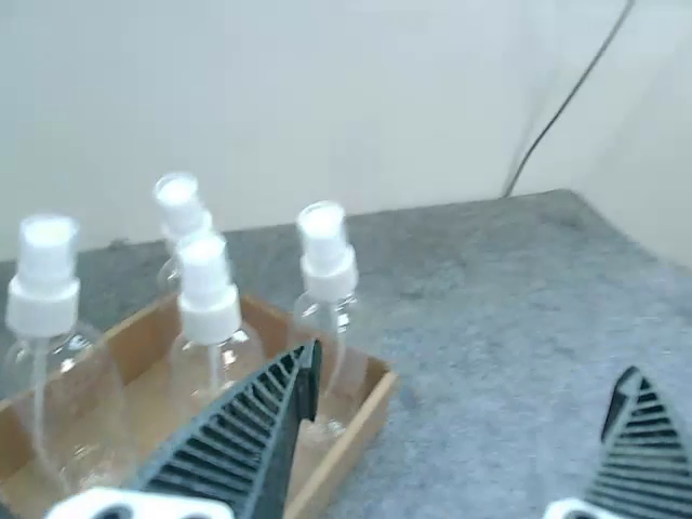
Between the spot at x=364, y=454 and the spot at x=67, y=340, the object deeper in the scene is the spot at x=364, y=454.
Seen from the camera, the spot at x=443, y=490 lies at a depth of 26.0 cm.
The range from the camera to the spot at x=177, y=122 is 38.1 cm.
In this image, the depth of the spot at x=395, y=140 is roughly 45.4 cm.
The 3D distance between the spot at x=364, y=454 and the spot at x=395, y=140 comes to 28.7 cm.
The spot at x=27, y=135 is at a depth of 35.1 cm.
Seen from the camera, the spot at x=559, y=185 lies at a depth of 55.9 cm.
